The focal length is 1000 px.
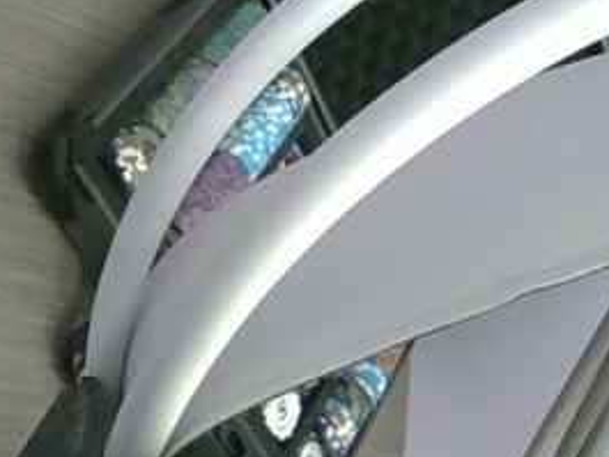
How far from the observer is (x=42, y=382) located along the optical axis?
56.9cm

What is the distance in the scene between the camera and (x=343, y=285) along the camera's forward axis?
0.360 feet

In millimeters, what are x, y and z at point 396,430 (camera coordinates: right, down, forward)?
(78, 181, 902)

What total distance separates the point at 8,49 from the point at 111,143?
3.40 inches

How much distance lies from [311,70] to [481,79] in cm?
63.8

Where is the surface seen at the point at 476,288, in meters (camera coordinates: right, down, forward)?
(0.017, 0.006, 0.107)

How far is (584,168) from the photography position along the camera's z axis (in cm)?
11.0

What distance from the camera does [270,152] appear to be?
2.145 feet

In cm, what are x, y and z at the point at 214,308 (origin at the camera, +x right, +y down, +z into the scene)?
(-1.0, 0.8, 10.3)

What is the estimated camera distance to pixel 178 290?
0.111 metres

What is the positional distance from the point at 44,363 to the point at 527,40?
1.686 ft

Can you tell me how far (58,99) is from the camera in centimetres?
59.5

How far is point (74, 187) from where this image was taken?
0.549m

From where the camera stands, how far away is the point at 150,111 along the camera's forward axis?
0.578 metres

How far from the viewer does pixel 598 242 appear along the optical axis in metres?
0.106
